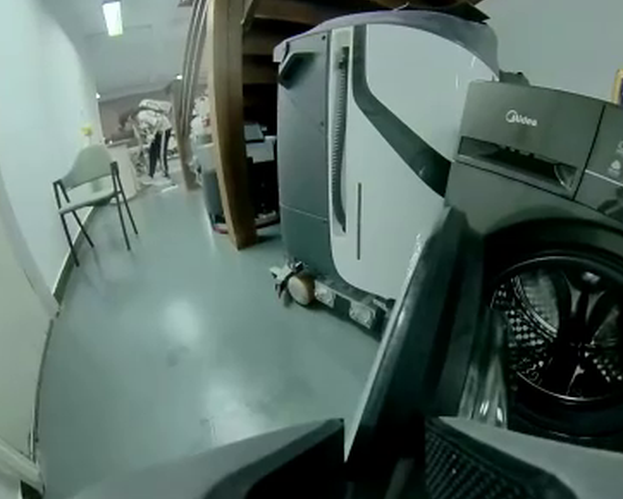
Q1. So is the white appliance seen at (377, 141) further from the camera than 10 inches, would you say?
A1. Yes

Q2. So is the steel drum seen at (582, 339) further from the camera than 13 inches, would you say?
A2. Yes

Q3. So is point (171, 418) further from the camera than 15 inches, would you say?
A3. Yes

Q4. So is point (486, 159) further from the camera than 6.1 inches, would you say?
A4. Yes

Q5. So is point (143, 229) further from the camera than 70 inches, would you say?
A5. Yes

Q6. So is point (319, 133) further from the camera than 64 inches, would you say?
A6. No

